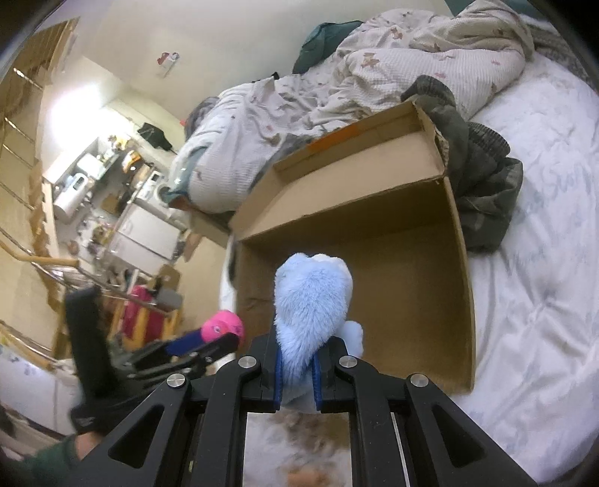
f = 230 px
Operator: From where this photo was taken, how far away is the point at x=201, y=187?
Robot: 56.8 centimetres
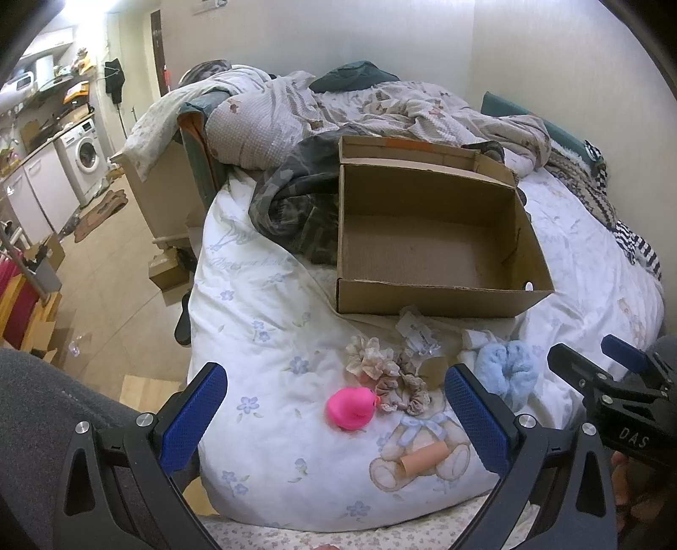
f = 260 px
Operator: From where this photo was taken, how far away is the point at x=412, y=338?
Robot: 29.7 centimetres
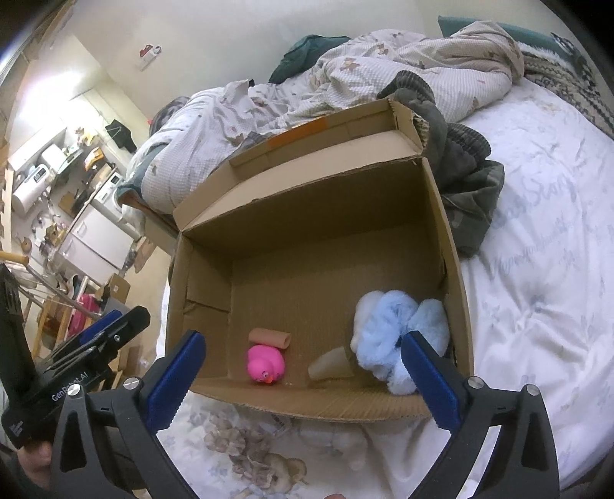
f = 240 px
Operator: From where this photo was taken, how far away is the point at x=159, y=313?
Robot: 130.2 centimetres
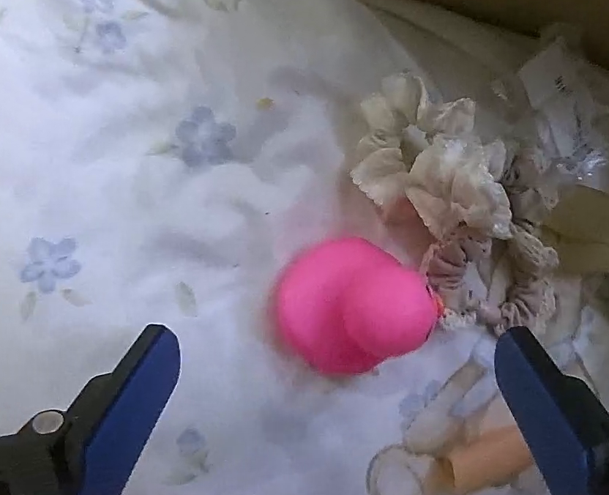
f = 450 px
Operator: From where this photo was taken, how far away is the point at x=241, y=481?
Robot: 15.9 centimetres
